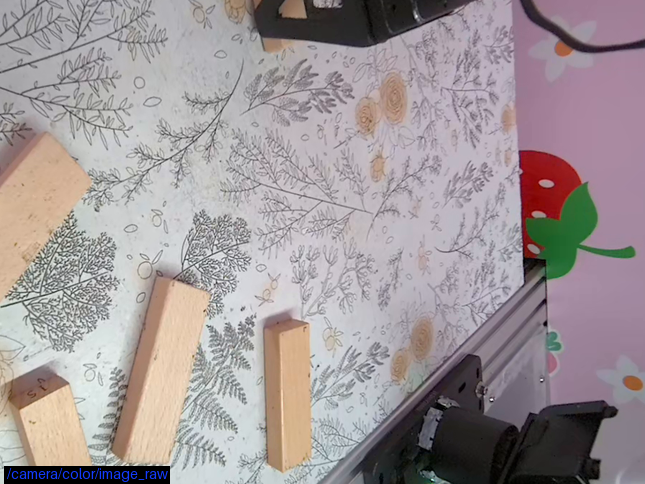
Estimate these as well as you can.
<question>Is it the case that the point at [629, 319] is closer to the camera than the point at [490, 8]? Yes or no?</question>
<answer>no</answer>
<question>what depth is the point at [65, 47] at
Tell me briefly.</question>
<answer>Looks like 7.7 inches.</answer>
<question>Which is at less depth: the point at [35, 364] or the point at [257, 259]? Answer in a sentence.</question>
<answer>The point at [35, 364] is closer.</answer>
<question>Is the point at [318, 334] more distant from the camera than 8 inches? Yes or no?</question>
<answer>yes</answer>
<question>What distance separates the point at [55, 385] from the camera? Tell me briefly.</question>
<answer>Close to 7.7 inches.</answer>
